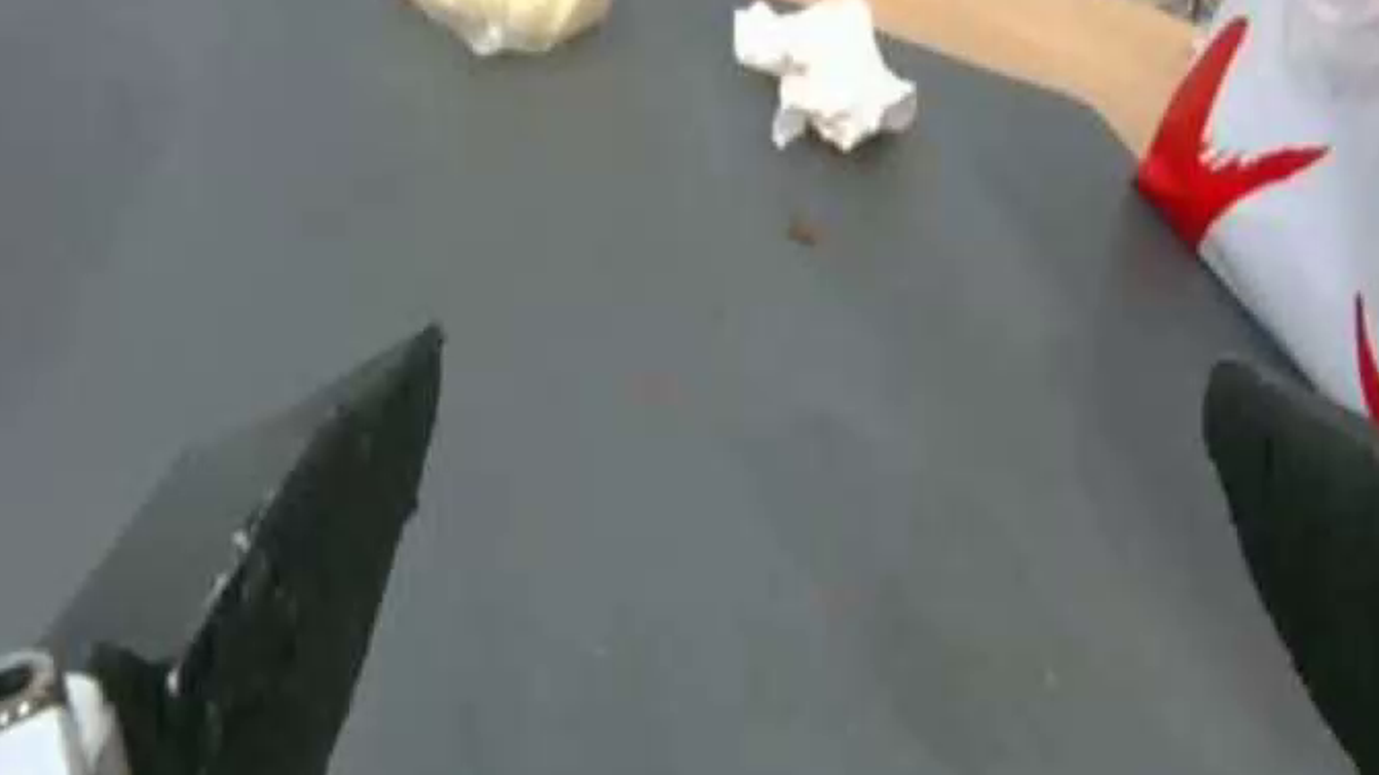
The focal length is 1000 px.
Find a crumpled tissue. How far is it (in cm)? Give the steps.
Pixel: (829, 68)
Opposite edges: (793, 6), (858, 146)
Size in pixels = √((858 - 793)² + (146 - 6)²) = 154 px
Real size ≈ 6.6 cm
Depth = focal length · real size / size in pixels = 1000 · 6.6 / 154 = 42.9 cm
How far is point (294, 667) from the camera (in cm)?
9.2
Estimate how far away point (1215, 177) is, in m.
0.476
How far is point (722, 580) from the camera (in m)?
0.241
